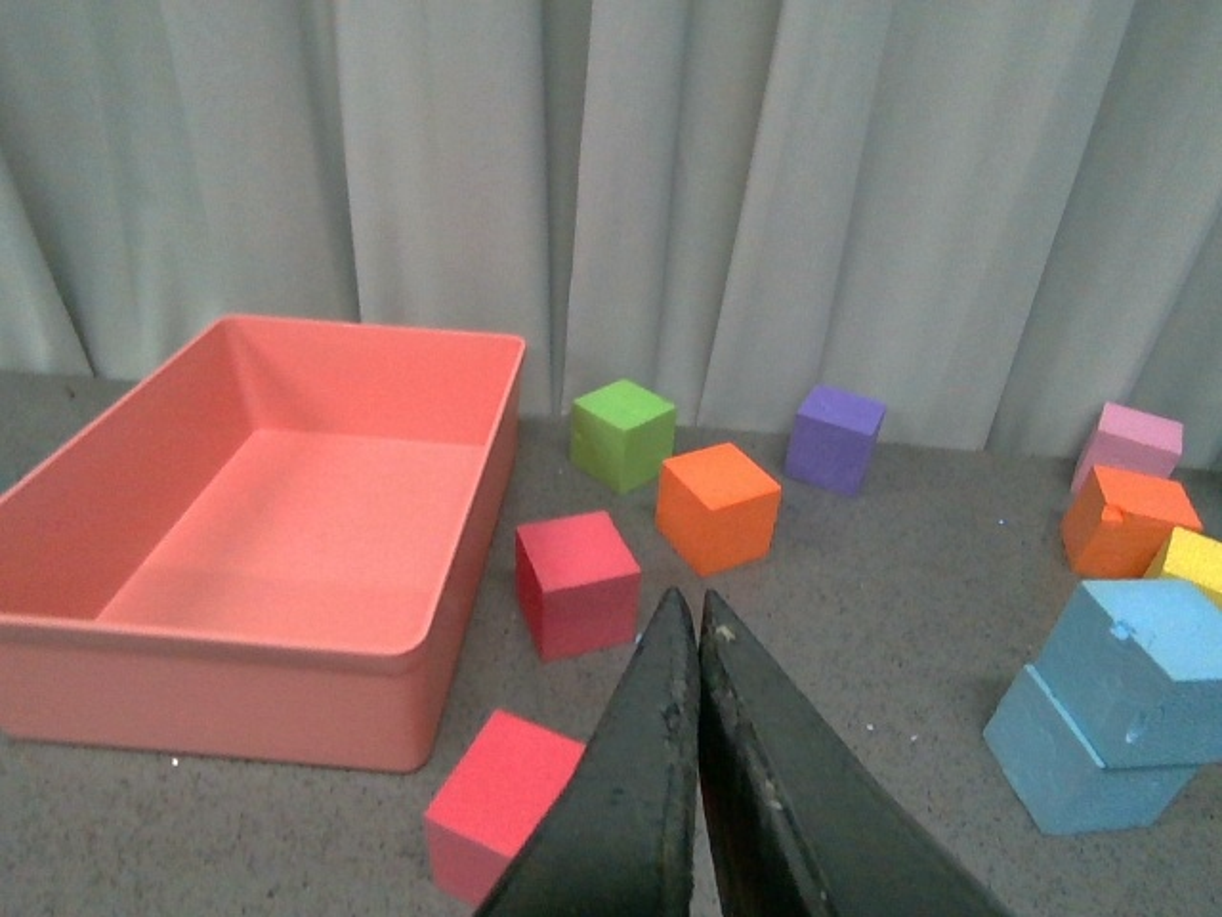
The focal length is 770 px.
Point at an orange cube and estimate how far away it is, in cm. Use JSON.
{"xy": [718, 501], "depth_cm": 50.2}
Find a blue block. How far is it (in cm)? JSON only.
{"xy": [1072, 793], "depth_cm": 36.1}
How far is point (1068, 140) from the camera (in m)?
0.546
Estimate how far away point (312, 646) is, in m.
0.321
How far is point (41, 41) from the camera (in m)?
0.582
